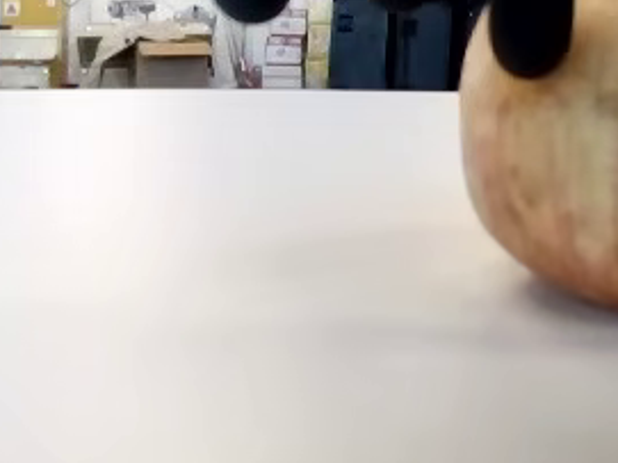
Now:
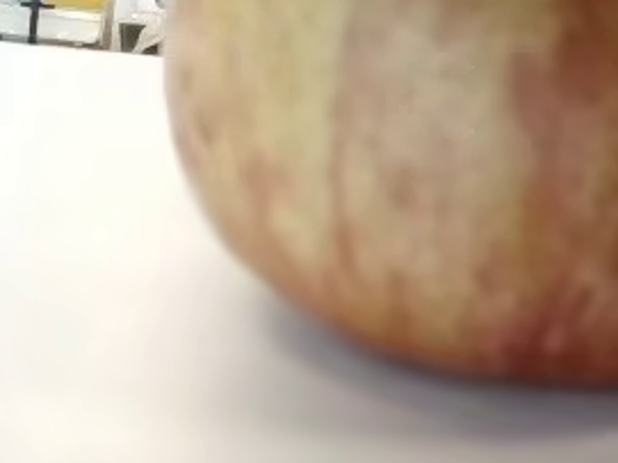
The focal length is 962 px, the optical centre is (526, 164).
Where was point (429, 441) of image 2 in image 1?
out of view
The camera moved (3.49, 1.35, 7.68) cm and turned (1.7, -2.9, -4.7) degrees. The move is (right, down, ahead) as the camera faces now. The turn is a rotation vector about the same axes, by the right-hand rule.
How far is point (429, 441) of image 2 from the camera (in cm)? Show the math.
In image 1: out of view, so can't triangulate
Depth ≈ 7.5 cm
